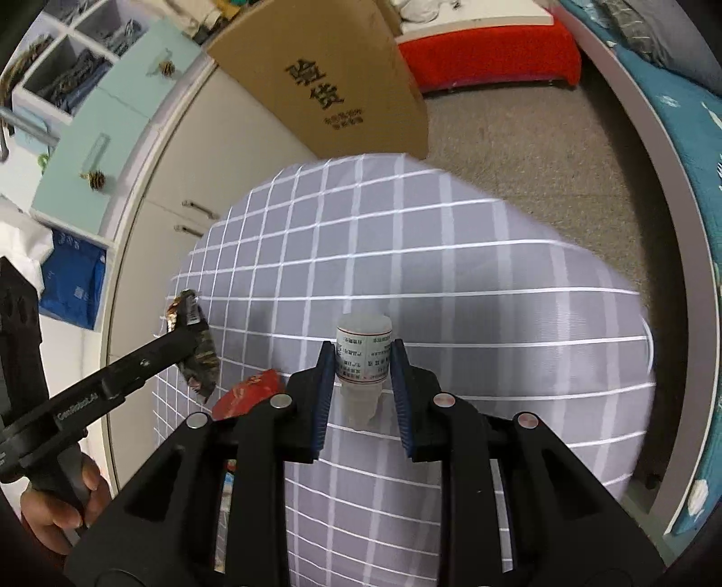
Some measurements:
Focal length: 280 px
Q1. Out of the point at (385, 52) and the small white bottle at (363, 348), which is closer in?
A1. the small white bottle at (363, 348)

Q2. Out of the red wrapper at (248, 393) and the point at (367, 129), which one is the farther away?
A2. the point at (367, 129)

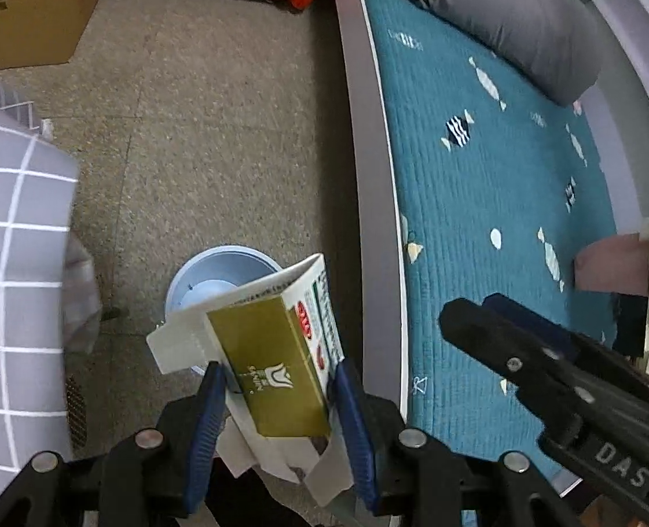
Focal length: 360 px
Q3. Out of the point at (532, 139) and the point at (285, 15), which is closer in?
A3. the point at (532, 139)

Q4. Out of the point at (336, 125) and the point at (32, 157), which one is the farther away?
A4. the point at (336, 125)

